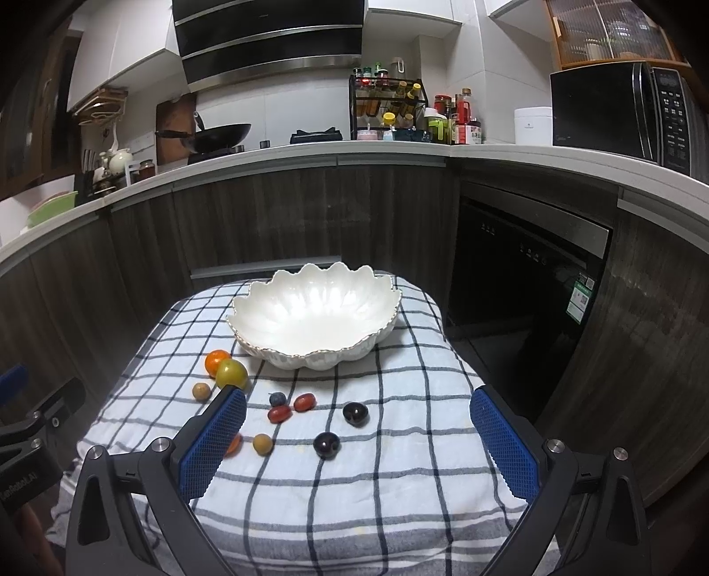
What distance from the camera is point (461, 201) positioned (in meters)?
0.810

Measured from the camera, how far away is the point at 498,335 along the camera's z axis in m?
0.689

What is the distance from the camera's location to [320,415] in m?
0.312

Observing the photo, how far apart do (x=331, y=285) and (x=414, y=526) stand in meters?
0.452

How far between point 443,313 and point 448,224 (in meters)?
0.362

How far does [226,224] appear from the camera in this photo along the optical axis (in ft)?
2.725

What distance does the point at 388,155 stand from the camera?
770mm

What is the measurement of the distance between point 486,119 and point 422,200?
434 millimetres

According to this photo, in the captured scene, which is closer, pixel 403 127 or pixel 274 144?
pixel 403 127

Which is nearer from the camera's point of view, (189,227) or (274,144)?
(189,227)

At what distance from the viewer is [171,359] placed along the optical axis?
0.396m

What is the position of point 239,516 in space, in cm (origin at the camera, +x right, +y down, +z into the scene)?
(-11.6, 20.6, 18.7)

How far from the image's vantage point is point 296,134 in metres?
0.894

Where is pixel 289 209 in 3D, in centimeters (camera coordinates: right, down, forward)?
(-22.5, -31.2, 83.2)

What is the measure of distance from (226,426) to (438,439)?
0.818 ft

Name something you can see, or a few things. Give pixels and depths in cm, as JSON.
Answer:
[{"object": "small blue-grey berry", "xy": [278, 399], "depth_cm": 32.2}, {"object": "dark purple round fruit", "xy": [355, 413], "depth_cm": 29.2}]

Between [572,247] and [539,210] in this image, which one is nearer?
[572,247]

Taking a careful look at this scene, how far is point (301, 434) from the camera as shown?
0.287 metres
